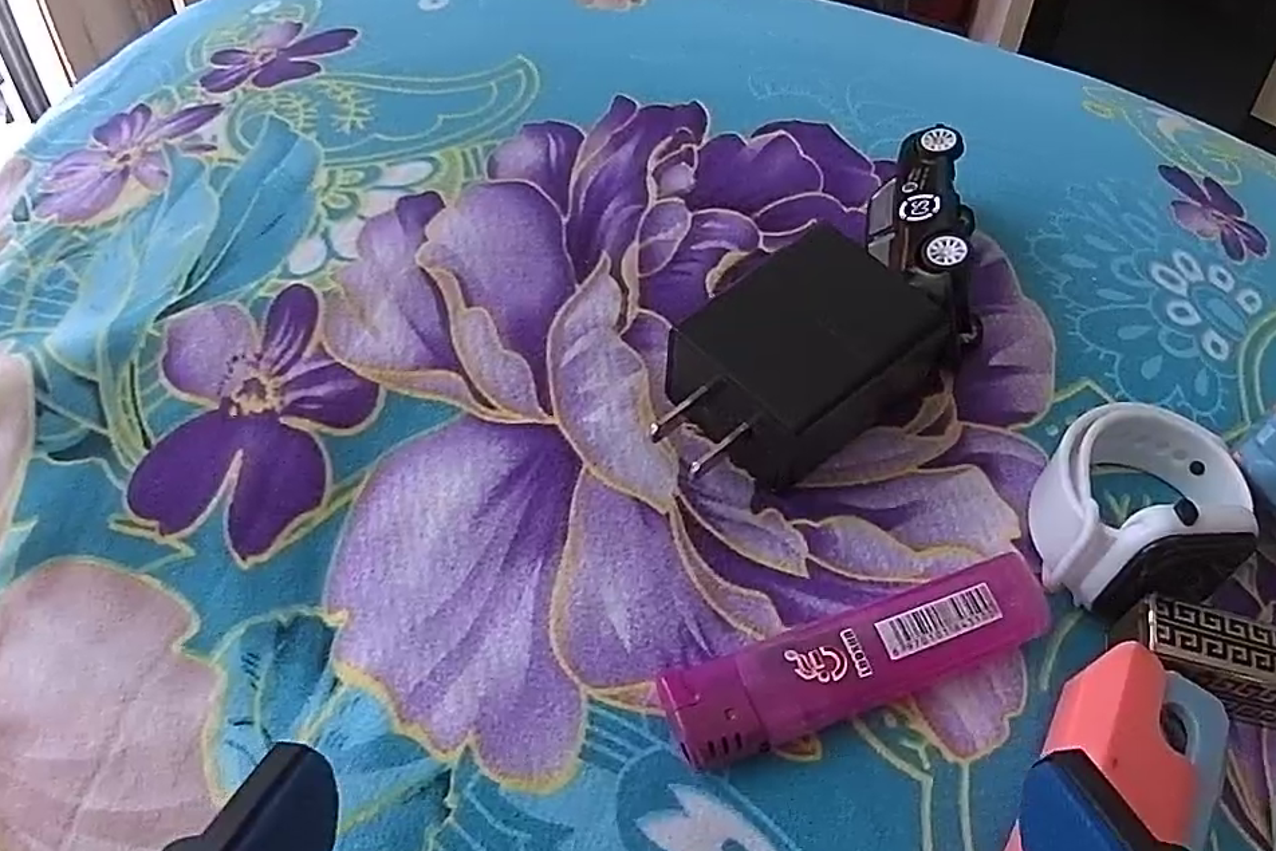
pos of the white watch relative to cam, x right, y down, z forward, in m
(0.103, 0.008, 0.144)
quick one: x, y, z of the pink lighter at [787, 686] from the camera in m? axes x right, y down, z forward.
(0.021, 0.032, 0.146)
